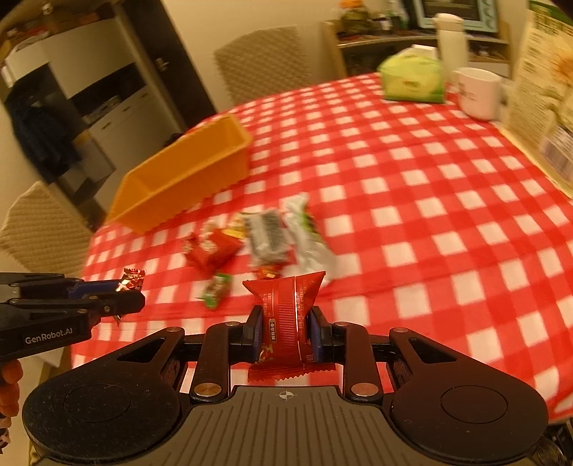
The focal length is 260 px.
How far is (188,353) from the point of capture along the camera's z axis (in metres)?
0.087

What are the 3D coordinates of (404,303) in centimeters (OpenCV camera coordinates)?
(10.4, 4.8, 21.5)

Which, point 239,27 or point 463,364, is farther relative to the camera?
point 239,27

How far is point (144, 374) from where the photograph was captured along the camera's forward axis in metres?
0.058

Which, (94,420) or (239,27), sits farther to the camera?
(239,27)

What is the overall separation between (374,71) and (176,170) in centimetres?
121.1

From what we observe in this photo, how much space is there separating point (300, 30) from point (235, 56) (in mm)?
384

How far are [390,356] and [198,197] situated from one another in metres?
0.394

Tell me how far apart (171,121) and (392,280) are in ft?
11.473

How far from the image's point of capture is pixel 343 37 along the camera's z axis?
0.900 meters

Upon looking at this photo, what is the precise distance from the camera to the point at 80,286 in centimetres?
17.7

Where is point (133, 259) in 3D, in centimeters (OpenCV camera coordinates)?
(-25.3, 1.8, 39.7)

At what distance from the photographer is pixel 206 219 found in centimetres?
39.0

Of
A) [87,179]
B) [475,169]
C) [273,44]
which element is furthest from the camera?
[87,179]

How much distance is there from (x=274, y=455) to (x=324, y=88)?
75.0cm

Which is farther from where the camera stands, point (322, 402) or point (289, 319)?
point (289, 319)

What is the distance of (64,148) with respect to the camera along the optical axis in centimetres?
158.5

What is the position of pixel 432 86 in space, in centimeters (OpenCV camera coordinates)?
(28.3, -31.1, 39.1)

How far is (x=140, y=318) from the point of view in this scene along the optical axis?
30.3cm

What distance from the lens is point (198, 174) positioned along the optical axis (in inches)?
14.82

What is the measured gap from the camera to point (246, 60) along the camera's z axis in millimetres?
1054

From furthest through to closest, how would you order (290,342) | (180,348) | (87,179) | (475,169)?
(87,179)
(475,169)
(290,342)
(180,348)

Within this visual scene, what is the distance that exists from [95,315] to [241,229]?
0.714ft
